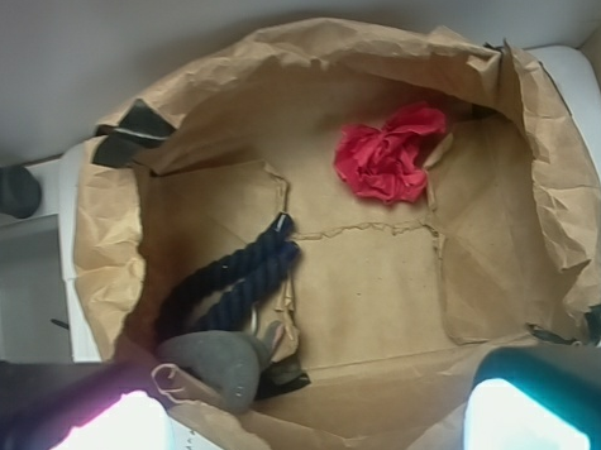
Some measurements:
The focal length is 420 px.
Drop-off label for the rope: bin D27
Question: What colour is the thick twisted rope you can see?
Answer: The rope is dark blue.

Question: Depth to pixel column 223, row 220, please.
Answer: 29.9 cm

Question: Camera-wise, pixel column 275, row 231 or the brown bag near column 556, row 197, which is closer?
Answer: The brown bag near column 556, row 197

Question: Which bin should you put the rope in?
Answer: Bin D27

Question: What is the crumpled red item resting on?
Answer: It is resting on the brown paper lining.

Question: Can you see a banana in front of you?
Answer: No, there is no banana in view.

